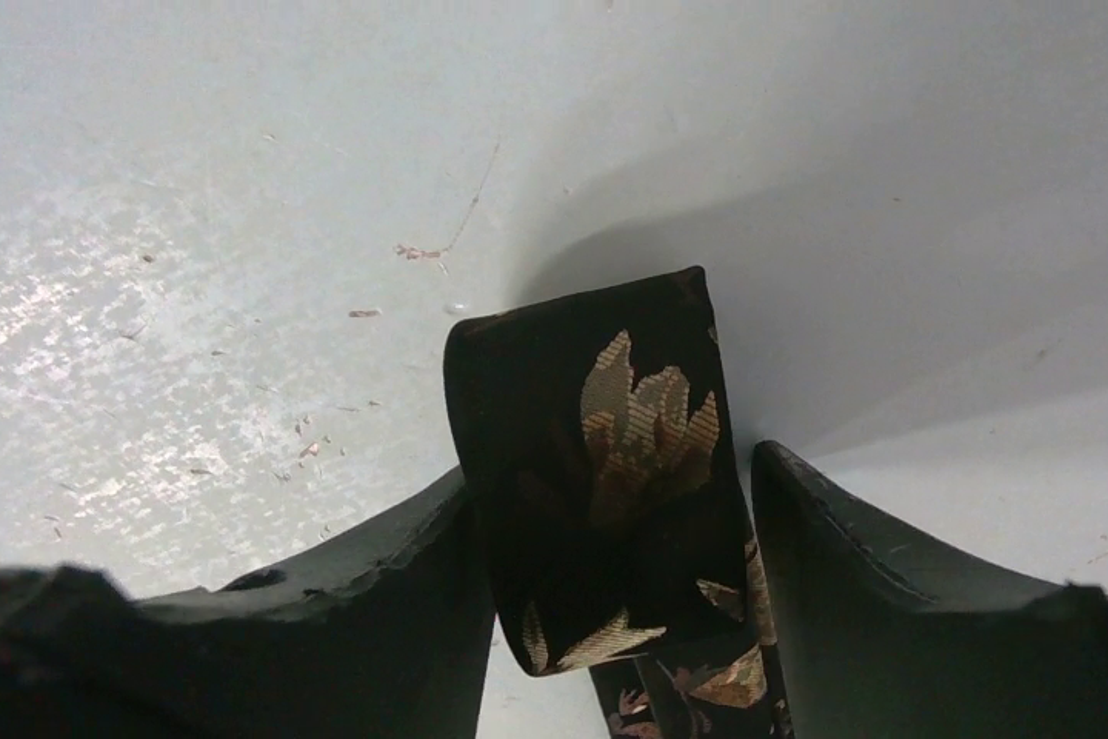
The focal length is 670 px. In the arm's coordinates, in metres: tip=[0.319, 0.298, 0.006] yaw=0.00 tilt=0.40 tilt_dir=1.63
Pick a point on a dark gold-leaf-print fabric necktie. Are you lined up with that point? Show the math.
Dark gold-leaf-print fabric necktie: at (584, 376)
Going straight down, the gripper lands at: (628, 450)
Gap right in the picture: about -0.005 m
Gap up in the picture: about 0.035 m
Picture right, in the arm's axes = (cos(yaw), sin(yaw)) = (cos(0.00), sin(0.00)) = (1.000, 0.000)
Picture up, in the arm's axes = (-sin(yaw), cos(yaw)) = (0.000, 1.000)
Move = gap right * picture right + gap up * picture up = -0.005 * (1.000, 0.000) + 0.035 * (0.000, 1.000) = (-0.005, 0.035) m
New position = tip + move = (0.319, 0.298) + (-0.005, 0.035) = (0.314, 0.333) m
Length of the move = sqrt((-0.005)^2 + 0.035^2) = 0.035 m
Lined up (within 0.02 m)? 0.035 >= 0.02, so no
